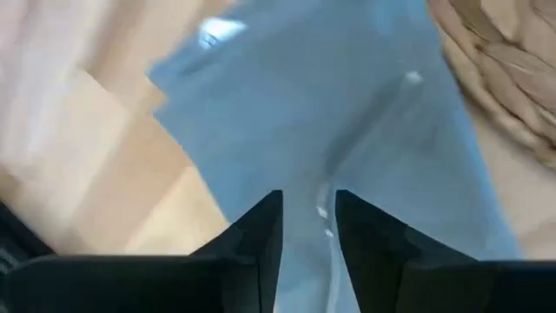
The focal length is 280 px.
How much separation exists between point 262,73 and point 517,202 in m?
0.133

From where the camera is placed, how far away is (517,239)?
0.132m

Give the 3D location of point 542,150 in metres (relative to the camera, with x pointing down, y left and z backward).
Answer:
(-0.003, -0.104, -0.111)

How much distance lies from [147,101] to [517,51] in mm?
181

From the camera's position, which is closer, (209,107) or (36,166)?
(209,107)

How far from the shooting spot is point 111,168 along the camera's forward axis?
19.0 cm

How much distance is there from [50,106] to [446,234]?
25.4cm

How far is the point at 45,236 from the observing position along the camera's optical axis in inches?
8.81

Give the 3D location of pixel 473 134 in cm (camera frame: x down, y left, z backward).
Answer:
(-1.1, -8.4, -12.2)

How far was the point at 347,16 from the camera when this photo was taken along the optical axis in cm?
12.1

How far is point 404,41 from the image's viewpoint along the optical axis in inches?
4.63

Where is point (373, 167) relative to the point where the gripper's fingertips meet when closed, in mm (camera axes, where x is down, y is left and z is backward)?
(-15, -35, -28)

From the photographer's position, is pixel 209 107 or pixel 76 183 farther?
pixel 76 183

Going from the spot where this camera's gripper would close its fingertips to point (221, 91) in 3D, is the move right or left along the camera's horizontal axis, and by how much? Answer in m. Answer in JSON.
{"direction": "left", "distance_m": 0.041}

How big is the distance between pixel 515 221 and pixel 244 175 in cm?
13.4

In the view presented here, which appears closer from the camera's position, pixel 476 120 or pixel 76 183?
pixel 476 120

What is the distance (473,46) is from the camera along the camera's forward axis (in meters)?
0.108

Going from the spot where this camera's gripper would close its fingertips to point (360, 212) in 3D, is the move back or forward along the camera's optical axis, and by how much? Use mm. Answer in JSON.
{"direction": "back", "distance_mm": 22}

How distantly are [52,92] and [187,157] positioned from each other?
0.351 feet

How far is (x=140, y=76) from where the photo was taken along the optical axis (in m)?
0.166

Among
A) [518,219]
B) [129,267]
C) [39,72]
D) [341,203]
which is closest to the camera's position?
[129,267]

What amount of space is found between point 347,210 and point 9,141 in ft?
0.827

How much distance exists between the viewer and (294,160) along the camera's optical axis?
0.477 feet

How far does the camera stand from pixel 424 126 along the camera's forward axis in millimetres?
125

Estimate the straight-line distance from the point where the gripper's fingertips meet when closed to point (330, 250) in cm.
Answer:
6.0

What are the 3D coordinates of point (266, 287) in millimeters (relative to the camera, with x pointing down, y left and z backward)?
(34, 4, -75)

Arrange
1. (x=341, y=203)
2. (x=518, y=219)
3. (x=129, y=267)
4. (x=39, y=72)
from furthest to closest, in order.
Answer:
(x=39, y=72) > (x=518, y=219) > (x=341, y=203) > (x=129, y=267)
